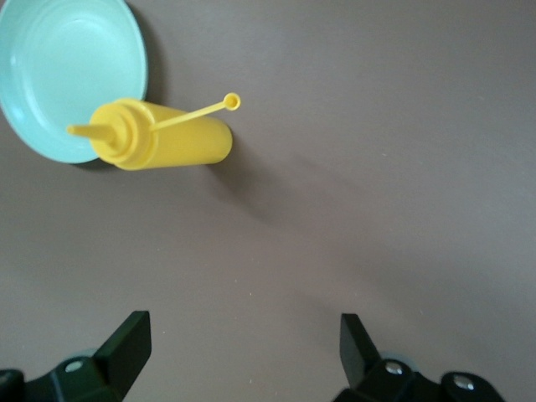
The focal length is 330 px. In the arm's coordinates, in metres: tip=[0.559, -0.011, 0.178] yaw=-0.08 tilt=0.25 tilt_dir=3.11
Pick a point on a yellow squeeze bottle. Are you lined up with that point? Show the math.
Yellow squeeze bottle: pixel (135, 134)
Where the gripper would land: (301, 238)
Error right in the picture ≈ -0.080 m
Error up in the picture ≈ 0.097 m
Picture right, in the arm's axes = (cos(yaw), sin(yaw)) = (cos(-0.08), sin(-0.08)) = (0.997, -0.080)
Picture up, in the arm's axes = (-sin(yaw), cos(yaw)) = (0.080, 0.997)
Move = error right * picture right + error up * picture up = -0.080 * (0.997, -0.080) + 0.097 * (0.080, 0.997) = (-0.072, 0.103) m
Target = tip + move = (0.559, -0.011) + (-0.072, 0.103) = (0.487, 0.092) m
Distance to move = sqrt((-0.072)^2 + 0.103^2) = 0.126 m
Lined up (within 0.02 m)? 0.126 >= 0.02, so no
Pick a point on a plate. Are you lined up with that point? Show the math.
Plate: pixel (73, 56)
Where the gripper would land: (301, 238)
Error right in the picture ≈ -0.260 m
Error up in the picture ≈ 0.201 m
Picture right, in the arm's axes = (cos(yaw), sin(yaw)) = (cos(-0.08), sin(-0.08)) = (0.997, -0.080)
Picture up, in the arm's axes = (-sin(yaw), cos(yaw)) = (0.080, 0.997)
Move = error right * picture right + error up * picture up = -0.260 * (0.997, -0.080) + 0.201 * (0.080, 0.997) = (-0.243, 0.221) m
Target = tip + move = (0.559, -0.011) + (-0.243, 0.221) = (0.316, 0.210) m
Distance to move = sqrt((-0.243)^2 + 0.221^2) = 0.328 m
Lined up (within 0.02 m)? 0.328 >= 0.02, so no
